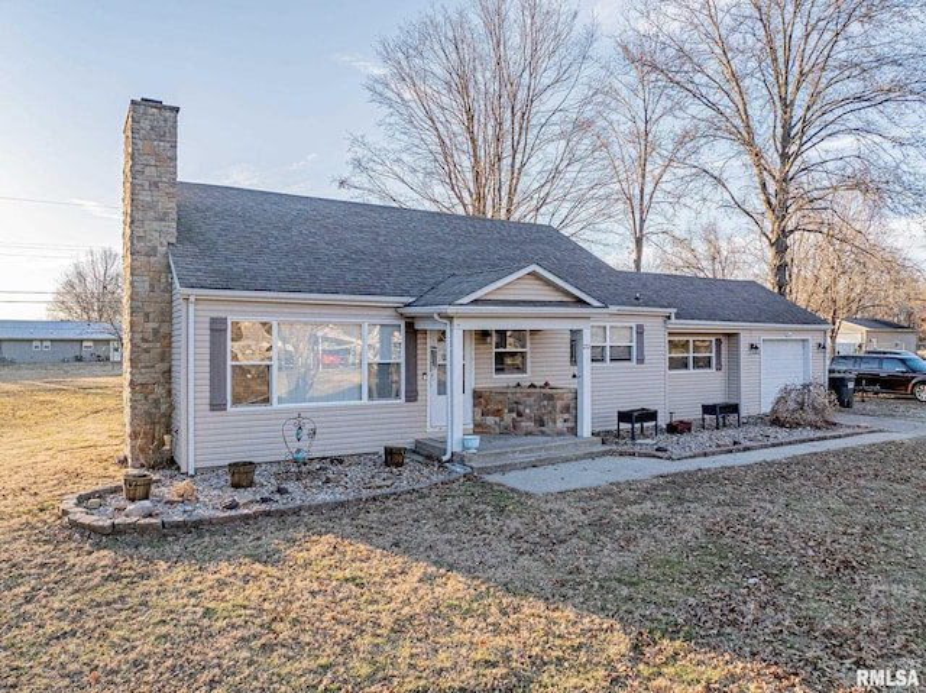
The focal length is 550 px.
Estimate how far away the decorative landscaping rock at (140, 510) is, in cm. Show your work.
Edge pixels: (123, 511), (154, 510)
Physical size ~ 34.5 cm
Size in pixels = sqrt((154 - 123)**2 + (511 - 510)**2) = 31 px
Depth = focal length * physical size / size in pixels = 550 * 34.5 / 31 = 612.1 cm
